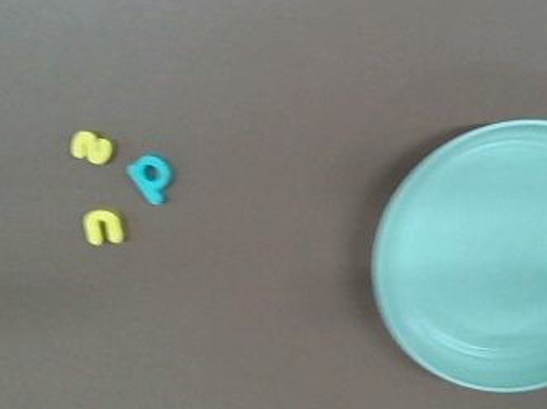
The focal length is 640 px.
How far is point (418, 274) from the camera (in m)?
0.458
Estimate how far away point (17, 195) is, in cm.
44.6
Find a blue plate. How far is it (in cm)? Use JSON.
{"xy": [519, 243], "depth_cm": 45.6}
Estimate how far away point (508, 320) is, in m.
0.472
